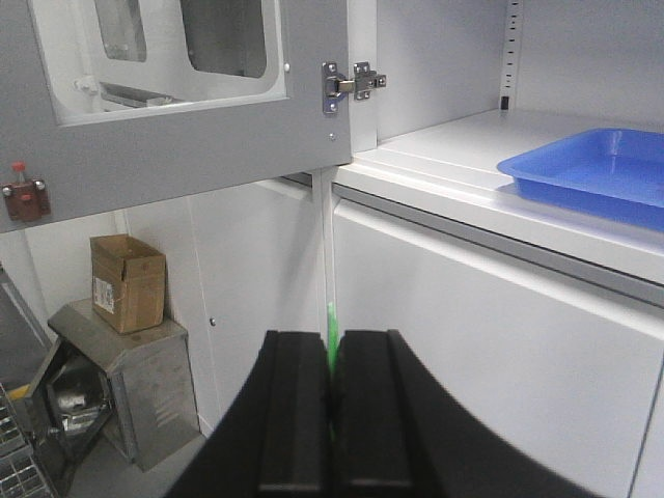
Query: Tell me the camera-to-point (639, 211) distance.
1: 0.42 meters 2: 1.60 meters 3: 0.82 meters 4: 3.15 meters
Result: 1: 0.42 meters
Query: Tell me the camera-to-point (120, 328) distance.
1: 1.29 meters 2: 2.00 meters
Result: 1: 1.29 meters
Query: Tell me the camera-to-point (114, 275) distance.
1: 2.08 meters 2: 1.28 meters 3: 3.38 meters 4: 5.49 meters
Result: 2: 1.28 meters
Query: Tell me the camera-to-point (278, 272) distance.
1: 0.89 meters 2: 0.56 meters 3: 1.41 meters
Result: 1: 0.89 meters
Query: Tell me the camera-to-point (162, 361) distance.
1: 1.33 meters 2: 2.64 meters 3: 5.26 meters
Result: 1: 1.33 meters
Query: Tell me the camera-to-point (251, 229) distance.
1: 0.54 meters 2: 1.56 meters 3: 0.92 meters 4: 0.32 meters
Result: 3: 0.92 meters
